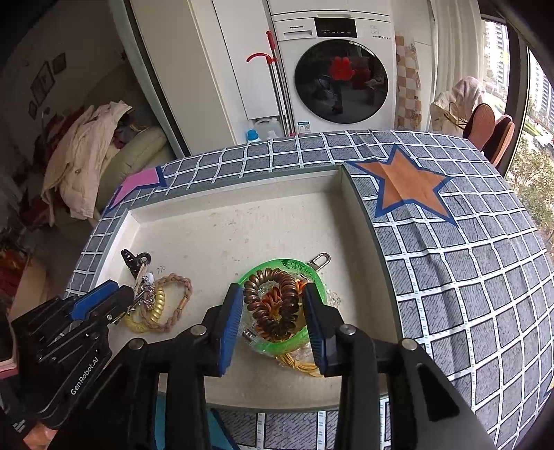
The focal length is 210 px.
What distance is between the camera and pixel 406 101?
0.85 m

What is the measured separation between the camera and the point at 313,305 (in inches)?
3.77

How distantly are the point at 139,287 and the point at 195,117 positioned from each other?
90.8 centimetres

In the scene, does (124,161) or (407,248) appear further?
(124,161)

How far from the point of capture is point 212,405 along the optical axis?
0.317 ft

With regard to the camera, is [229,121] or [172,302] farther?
[229,121]

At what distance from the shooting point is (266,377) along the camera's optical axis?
12.9 cm

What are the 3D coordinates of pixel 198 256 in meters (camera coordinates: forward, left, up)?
(0.211, 0.075, -0.021)

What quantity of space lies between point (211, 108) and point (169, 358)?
0.97 metres

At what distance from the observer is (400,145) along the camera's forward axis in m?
0.27

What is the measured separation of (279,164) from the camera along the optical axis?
28.6cm

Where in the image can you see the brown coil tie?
[274,305]

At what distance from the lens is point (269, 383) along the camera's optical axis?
0.416ft

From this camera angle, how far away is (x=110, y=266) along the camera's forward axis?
0.21 metres

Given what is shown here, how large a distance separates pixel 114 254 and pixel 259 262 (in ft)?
0.63

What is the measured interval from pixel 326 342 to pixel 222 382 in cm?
11.0

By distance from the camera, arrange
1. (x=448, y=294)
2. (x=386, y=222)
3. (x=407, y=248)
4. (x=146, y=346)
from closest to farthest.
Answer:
1. (x=146, y=346)
2. (x=448, y=294)
3. (x=407, y=248)
4. (x=386, y=222)

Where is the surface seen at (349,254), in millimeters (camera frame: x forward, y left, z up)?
(179, -69, -16)
